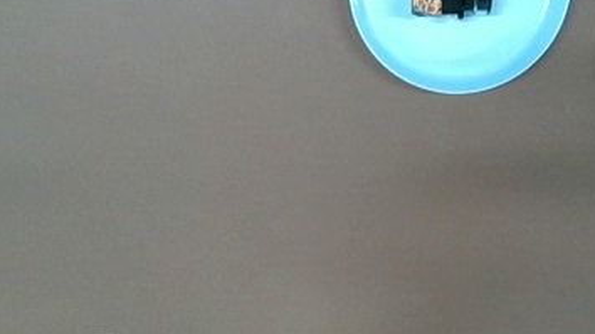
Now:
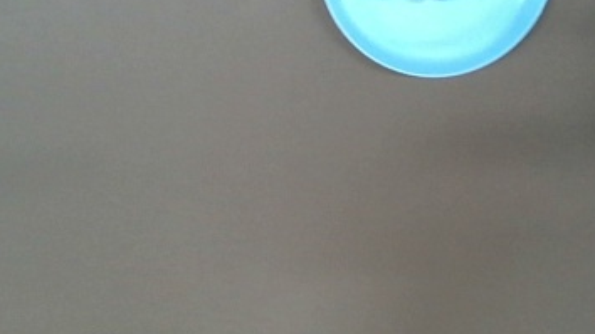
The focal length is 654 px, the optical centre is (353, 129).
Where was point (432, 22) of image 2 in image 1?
[454, 42]
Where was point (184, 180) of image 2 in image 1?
[210, 187]
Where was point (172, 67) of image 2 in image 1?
[204, 78]
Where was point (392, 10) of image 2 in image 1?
[416, 30]
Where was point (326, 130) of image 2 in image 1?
[349, 142]
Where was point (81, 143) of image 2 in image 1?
[113, 148]
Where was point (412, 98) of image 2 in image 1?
[432, 113]
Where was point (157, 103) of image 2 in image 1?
[188, 112]
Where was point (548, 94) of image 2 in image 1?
[562, 114]
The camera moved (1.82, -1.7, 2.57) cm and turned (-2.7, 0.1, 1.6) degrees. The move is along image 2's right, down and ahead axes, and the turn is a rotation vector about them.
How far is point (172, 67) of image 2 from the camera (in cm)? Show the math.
Match in image 1: (204, 78)
Lens distortion: small
With the camera's turn undone = (204, 78) rotated by (2.7, -0.1, -1.6) degrees = (200, 51)
Parallax in x = 200 - 172 = 28 px
Pixels from centre = 200 - 353 = -153 px
Depth = (focal length * move right - pixels from centre * move ahead) / parallax = (654 * 1.82 - (-153) * 2.57) / 28 = (1190.28 - (-393.21)) / 28 = 1583.49 / 28 = 56.6 cm
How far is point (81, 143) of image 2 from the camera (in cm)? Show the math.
Match in image 1: (113, 148)
Lens distortion: small
With the camera's turn undone = (113, 148) rotated by (2.7, -0.1, -1.6) degrees = (112, 124)
Parallax in x = 112 - 81 = 31 px
Pixels from centre = 112 - 353 = -241 px
Depth = (focal length * move right - pixels from centre * move ahead) / parallax = (654 * 1.82 - (-241) * 2.57) / 31 = (1190.28 - (-619.37)) / 31 = 1809.65 / 31 = 58.4 cm
